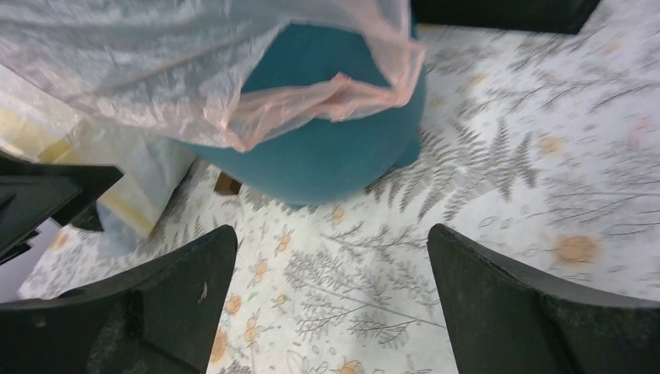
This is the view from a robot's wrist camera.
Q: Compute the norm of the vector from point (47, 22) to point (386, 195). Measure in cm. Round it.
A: 24 centimeters.
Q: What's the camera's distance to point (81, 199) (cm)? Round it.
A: 32 centimeters.
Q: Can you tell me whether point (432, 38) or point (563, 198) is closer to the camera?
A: Point (563, 198).
